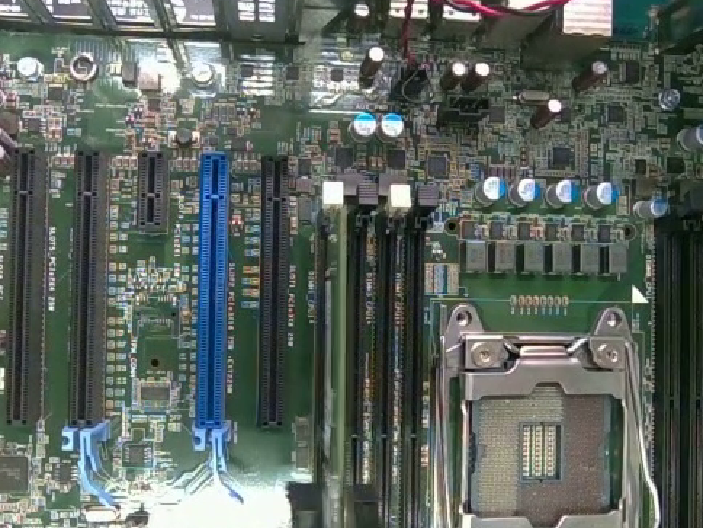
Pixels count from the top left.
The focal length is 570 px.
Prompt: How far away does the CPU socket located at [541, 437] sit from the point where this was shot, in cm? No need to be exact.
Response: Approximately 21 cm.

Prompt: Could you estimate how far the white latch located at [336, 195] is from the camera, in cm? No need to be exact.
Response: Approximately 18 cm.

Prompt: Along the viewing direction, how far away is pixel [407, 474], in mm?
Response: Approximately 199 mm.

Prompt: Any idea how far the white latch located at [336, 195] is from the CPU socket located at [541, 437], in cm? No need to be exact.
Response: Approximately 11 cm.

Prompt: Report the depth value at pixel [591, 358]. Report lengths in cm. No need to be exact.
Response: Approximately 21 cm.

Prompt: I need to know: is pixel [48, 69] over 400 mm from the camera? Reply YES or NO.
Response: NO.

